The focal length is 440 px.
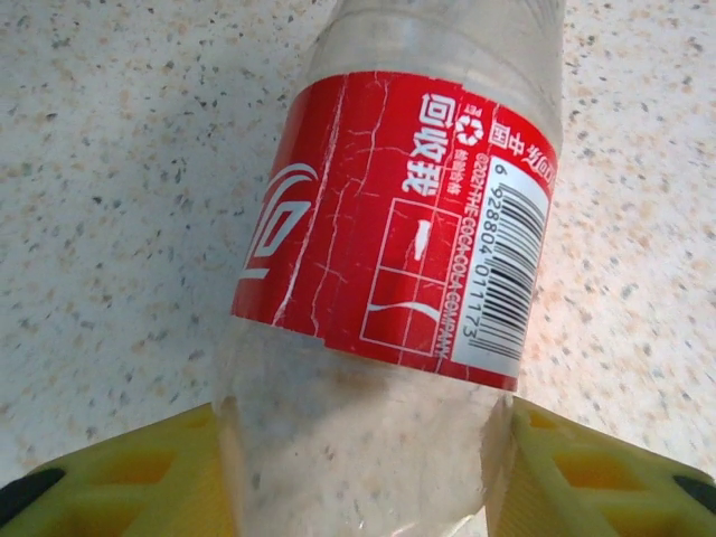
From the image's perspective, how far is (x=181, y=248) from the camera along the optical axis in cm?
13.5

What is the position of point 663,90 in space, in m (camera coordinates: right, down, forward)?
(0.104, -0.060, 0.146)

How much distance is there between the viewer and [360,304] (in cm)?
6.6

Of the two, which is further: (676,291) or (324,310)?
(676,291)

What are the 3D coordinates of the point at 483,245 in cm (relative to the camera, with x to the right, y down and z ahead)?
(2.0, -0.4, 7.0)

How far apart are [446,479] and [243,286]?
0.05m

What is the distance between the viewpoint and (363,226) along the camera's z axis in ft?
0.22

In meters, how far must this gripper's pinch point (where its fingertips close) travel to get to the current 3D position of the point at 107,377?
0.09

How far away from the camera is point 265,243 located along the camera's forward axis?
0.08 meters

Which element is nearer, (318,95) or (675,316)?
(318,95)

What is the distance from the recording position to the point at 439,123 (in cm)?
7.1

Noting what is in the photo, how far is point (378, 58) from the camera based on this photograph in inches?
2.98

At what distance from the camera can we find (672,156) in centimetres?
14.2

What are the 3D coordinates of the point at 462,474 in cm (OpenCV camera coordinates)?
(1.7, 3.4, 7.1)

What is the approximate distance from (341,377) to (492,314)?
0.03m

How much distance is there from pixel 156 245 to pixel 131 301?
0.02 m

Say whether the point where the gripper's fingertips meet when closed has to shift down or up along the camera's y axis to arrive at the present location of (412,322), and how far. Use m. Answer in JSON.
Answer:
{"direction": "up", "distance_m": 0.026}

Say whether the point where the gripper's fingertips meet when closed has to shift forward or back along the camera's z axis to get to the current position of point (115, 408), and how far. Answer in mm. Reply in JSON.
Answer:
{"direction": "forward", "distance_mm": 35}

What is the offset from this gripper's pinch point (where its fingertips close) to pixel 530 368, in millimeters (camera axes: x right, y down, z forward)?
(51, -4, 39)

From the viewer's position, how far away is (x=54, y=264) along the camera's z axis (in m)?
0.13

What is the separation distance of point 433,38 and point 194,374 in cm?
11.0

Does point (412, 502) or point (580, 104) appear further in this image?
point (580, 104)

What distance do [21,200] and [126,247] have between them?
3.8 centimetres

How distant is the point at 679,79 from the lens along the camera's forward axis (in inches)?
5.76
